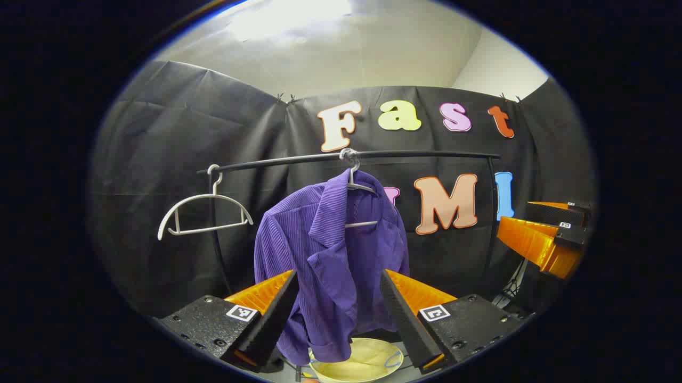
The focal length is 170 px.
### The point at 241,115 or the black rail at 352,155: which one is nearer the camera?
black rail at 352,155

### Pick the nearer of the point at 446,105 and the point at 232,102.
point at 232,102

### What's the depth to the point at 479,151? Measure in mm.
611

### What's the depth to the point at 209,161? Measure in mm.
517

